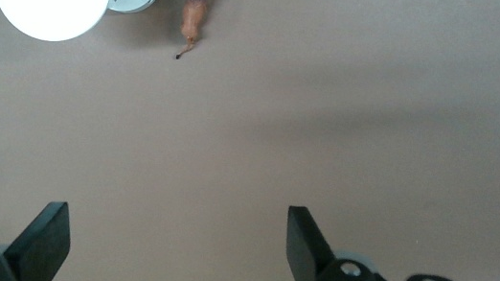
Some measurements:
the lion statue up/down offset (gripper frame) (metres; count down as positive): -0.132
